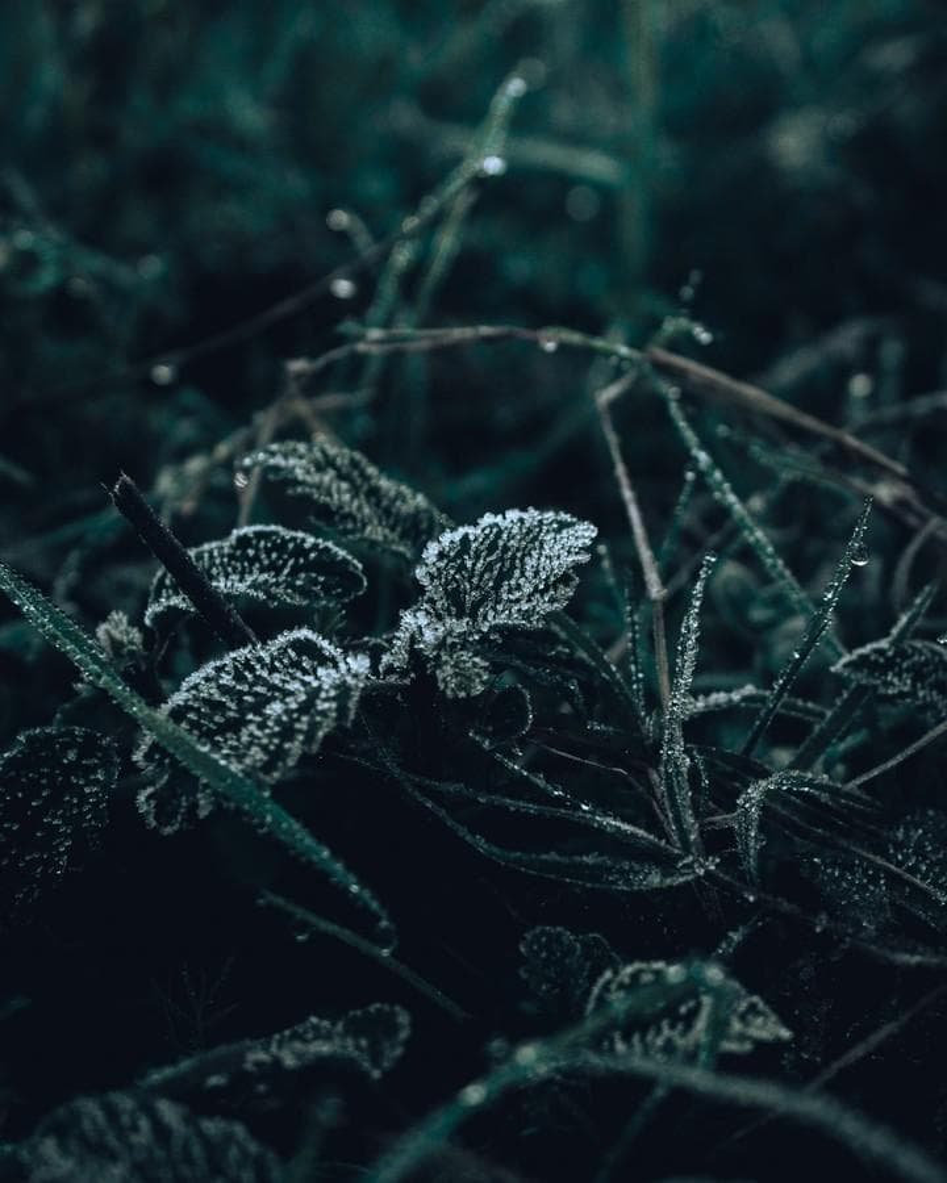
1. What's the camera depth reading for the blade of grass with frost seen at (676,720)? [millimetres] Format: JSON
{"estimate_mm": 219}
2. Grasp planning: width of the plant stem seen at (180,565)? [millimetres] Format: JSON
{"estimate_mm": 4}
3. If you measured straight from the plant stem seen at (180,565) to the green leaf seen at (263,571) with a ruler, what would you get? [millimetres] Format: JSON
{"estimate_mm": 13}
4. What's the depth of the green leaf seen at (263,571) in this frame? [millimetres] Format: JSON
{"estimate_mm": 226}
5. how long is the thing, the green leaf seen at (263,571)
[millimetres] Format: JSON
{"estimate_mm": 30}
6. From where this photo was taken, how far away is the plant stem seen at (180,565)? [millimetres] Format: JSON
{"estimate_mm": 220}
